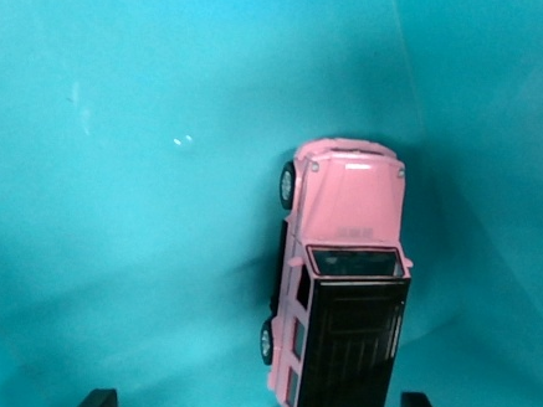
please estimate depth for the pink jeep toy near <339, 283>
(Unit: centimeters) ~18.8 cm
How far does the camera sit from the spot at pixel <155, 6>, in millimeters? ~206 mm
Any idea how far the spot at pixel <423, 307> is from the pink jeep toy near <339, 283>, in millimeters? ~108 mm
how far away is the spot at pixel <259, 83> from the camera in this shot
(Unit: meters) ~0.222 m
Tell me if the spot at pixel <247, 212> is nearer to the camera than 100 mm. no
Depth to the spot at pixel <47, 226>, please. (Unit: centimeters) ~21.4 cm
